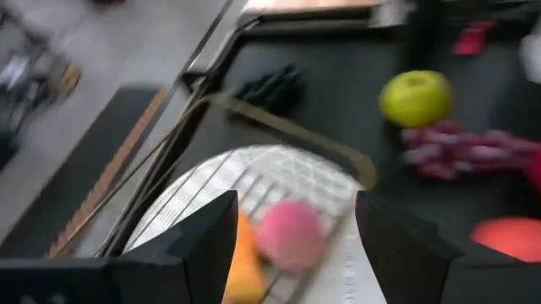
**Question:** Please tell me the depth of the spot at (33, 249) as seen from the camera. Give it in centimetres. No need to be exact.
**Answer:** Looks like 152 centimetres.

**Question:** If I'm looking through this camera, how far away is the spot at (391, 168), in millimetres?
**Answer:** 354 millimetres, roughly.

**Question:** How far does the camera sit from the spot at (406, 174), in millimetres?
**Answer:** I'd say 344 millimetres.

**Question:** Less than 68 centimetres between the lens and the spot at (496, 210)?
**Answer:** Yes.

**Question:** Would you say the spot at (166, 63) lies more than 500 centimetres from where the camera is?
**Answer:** No.

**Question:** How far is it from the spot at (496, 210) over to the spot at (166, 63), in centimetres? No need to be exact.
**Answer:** I'd say 235 centimetres.

